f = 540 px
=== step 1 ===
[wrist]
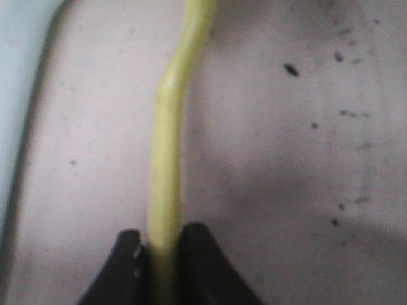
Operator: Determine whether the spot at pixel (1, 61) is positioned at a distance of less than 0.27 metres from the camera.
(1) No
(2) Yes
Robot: (2) Yes
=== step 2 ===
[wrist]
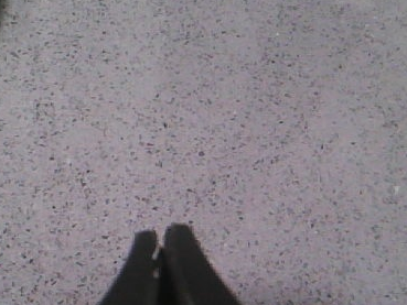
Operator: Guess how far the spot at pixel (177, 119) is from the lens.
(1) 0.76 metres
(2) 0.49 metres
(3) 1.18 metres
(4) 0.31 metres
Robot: (4) 0.31 metres
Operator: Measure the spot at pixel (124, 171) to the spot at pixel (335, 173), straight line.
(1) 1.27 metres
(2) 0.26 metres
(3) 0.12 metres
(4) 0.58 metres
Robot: (3) 0.12 metres
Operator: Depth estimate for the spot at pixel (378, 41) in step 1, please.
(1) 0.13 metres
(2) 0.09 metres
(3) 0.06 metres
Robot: (1) 0.13 metres
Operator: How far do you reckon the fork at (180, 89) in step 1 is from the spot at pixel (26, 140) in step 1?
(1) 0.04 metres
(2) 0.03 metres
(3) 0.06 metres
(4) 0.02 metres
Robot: (1) 0.04 metres
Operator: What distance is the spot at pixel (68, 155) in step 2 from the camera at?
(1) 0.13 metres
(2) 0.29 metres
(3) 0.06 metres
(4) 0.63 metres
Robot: (2) 0.29 metres
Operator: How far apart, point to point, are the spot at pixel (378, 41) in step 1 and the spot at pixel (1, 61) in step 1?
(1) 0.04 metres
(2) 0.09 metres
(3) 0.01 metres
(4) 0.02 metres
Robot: (2) 0.09 metres
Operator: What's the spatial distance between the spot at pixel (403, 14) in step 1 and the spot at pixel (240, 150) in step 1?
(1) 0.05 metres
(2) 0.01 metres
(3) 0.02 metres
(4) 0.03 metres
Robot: (1) 0.05 metres
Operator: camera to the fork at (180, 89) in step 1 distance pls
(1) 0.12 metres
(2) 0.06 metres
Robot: (1) 0.12 metres
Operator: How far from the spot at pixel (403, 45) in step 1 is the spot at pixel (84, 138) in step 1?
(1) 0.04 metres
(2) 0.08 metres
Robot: (2) 0.08 metres
